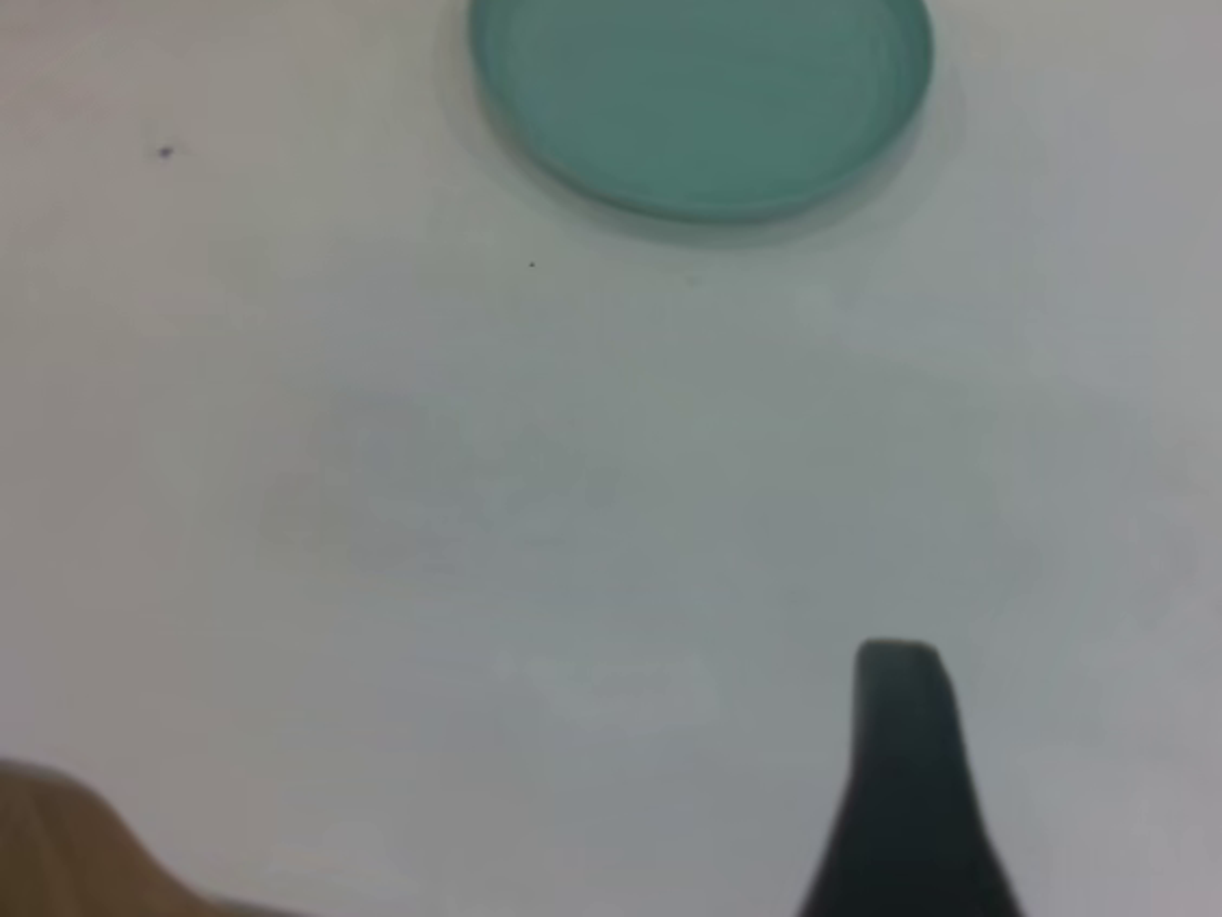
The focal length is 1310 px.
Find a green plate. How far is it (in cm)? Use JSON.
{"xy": [700, 48], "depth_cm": 59.0}
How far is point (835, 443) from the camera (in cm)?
50.1
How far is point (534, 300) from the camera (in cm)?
52.6
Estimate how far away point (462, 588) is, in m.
0.458
